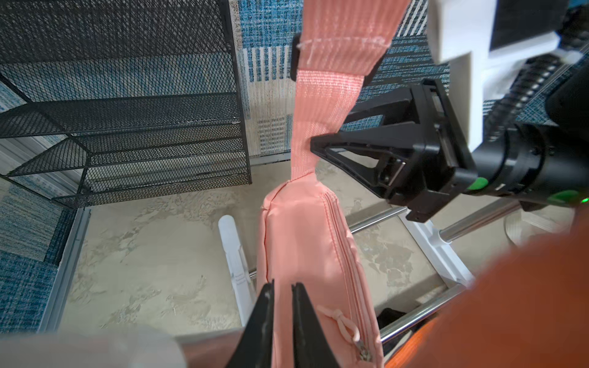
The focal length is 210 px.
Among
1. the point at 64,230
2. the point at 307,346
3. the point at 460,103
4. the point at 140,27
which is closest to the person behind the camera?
the point at 307,346

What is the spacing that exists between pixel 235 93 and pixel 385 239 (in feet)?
1.33

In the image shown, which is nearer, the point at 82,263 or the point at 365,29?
the point at 365,29

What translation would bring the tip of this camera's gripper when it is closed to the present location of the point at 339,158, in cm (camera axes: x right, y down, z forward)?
(4.5, -6.6, 7.4)

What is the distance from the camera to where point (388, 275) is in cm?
40.2

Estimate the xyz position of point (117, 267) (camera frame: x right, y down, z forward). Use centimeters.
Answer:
(-31.9, 15.9, 39.3)

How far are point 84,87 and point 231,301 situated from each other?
0.40m

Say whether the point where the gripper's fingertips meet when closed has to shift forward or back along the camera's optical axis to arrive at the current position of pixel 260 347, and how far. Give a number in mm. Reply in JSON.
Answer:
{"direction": "back", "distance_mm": 35}

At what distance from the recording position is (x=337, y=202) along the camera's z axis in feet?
0.83

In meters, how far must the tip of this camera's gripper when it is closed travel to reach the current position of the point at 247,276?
0.32

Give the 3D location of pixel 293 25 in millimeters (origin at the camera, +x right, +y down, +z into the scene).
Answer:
(13, -228, 327)

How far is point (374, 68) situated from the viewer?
12.8 cm

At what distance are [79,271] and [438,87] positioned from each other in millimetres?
604

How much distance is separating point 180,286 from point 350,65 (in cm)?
42.5

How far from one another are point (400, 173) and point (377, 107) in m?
0.05

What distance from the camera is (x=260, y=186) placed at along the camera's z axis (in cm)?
49.8

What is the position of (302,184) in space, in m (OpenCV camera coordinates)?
(0.019, 0.006, 0.227)

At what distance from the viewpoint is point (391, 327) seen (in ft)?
1.18

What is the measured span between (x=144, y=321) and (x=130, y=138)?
1.003 feet

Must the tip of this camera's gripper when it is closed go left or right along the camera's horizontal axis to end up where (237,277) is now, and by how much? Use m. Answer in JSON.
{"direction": "left", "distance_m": 0.088}

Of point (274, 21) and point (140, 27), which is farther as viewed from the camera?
point (274, 21)

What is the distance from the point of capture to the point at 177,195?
1.566 ft

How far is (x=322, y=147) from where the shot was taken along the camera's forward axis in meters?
0.17

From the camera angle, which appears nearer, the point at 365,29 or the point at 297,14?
the point at 365,29

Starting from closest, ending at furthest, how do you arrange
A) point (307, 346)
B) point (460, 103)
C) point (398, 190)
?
point (307, 346)
point (460, 103)
point (398, 190)

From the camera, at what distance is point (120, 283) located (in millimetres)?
379

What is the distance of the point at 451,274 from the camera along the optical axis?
1.328ft
